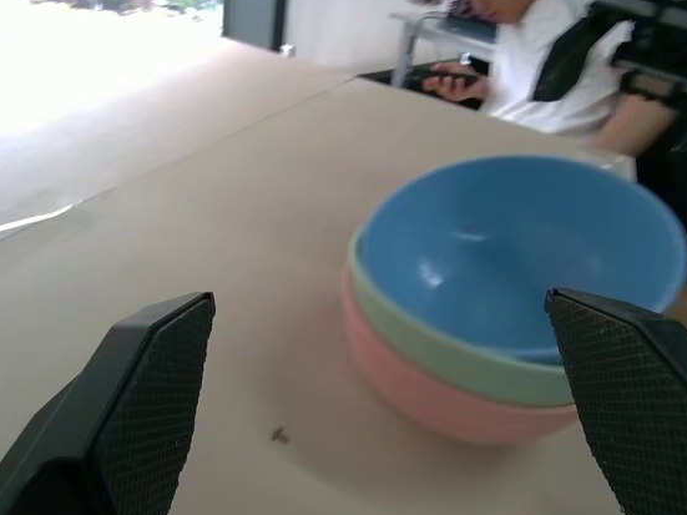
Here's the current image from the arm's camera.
person pixel = 525,38
depth to the spot at pixel 667,399 (centimeters) = 6.6
